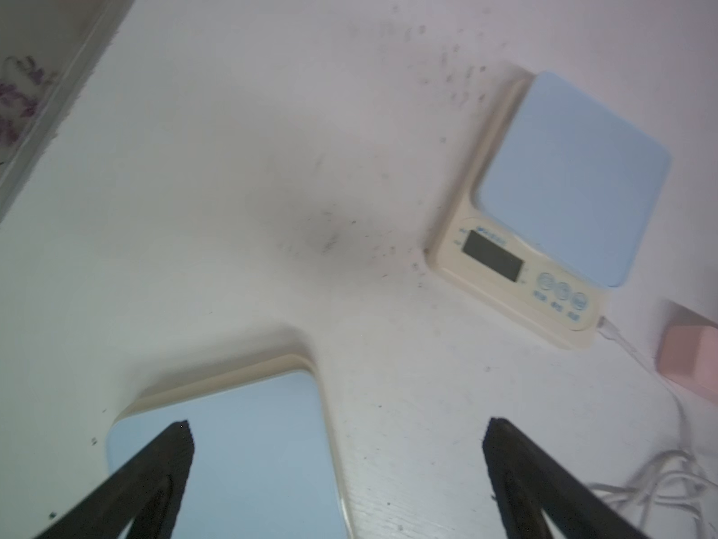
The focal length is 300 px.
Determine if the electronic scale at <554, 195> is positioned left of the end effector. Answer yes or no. no
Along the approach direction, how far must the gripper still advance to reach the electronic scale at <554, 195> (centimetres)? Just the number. 16.2
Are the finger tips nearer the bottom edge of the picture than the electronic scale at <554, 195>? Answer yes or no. yes
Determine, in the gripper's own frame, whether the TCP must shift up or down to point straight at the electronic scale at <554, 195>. up
